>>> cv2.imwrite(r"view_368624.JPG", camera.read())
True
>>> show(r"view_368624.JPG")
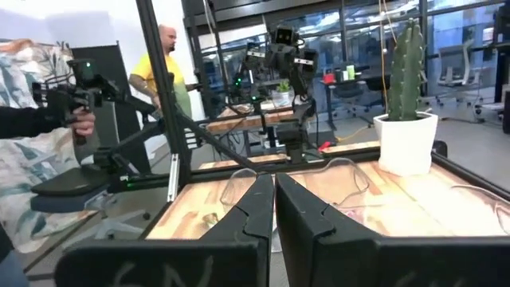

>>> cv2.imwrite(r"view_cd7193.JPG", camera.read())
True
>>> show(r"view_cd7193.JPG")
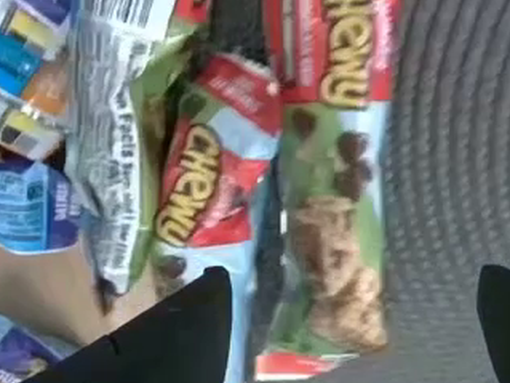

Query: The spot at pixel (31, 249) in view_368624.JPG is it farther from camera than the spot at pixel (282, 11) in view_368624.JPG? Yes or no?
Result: no
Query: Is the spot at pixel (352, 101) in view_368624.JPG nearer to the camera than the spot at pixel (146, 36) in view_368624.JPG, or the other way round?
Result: The spot at pixel (146, 36) in view_368624.JPG is the nearer one.
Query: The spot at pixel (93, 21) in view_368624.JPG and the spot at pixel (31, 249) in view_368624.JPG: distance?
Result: ~2.78 meters
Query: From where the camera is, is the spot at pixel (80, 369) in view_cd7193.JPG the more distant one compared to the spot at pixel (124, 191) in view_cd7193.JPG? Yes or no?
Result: no
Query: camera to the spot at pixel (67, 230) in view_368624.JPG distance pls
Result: I'd say 2.44 meters.
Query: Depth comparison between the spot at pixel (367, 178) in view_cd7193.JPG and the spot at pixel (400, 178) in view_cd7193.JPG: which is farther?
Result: My answer is the spot at pixel (400, 178) in view_cd7193.JPG.
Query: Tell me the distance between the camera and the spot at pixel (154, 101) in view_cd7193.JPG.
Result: It's about 0.13 meters away.
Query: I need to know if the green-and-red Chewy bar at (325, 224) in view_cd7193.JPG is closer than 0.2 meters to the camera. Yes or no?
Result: yes
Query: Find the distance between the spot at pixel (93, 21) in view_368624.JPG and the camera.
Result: Depth: 3.40 meters.
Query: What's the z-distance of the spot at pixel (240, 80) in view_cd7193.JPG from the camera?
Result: 0.13 meters or so.
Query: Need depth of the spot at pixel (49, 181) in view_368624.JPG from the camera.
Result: About 1.94 meters.
